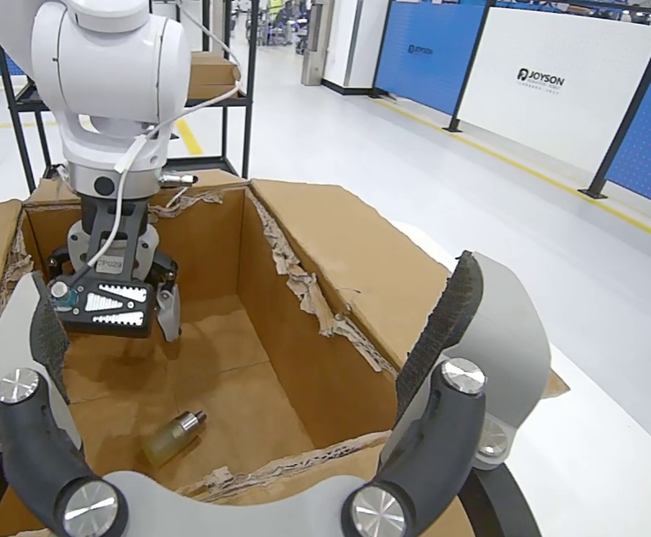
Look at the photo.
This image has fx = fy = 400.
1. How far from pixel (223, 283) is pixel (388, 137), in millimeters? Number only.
3031
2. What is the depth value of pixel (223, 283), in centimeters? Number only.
47.5
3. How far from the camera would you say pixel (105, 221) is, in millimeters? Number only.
279
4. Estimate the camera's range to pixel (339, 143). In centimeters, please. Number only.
299.3
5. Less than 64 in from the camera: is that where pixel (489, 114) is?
No
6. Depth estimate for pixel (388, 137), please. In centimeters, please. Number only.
326.0
